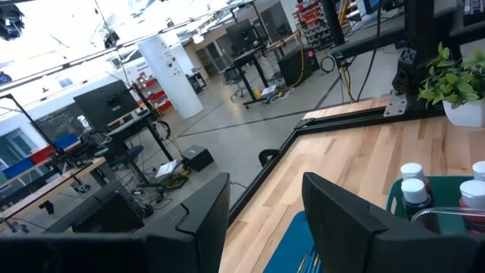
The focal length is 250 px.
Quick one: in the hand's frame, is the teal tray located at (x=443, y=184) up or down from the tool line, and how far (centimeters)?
Move the gripper 13.3 cm down.

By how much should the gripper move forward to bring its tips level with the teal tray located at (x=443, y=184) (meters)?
Approx. 0.223 m.

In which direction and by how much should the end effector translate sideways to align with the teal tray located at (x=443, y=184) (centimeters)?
Roughly 28.7 cm to the right.

